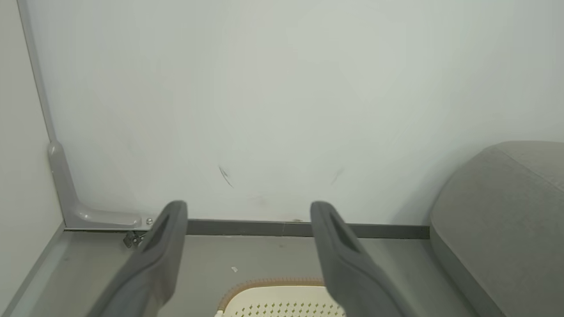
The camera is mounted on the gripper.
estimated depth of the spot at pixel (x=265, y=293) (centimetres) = 47
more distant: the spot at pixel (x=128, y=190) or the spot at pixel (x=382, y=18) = spot at pixel (x=128, y=190)
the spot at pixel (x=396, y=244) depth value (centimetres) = 83
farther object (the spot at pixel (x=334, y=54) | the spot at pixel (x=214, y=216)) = spot at pixel (x=214, y=216)
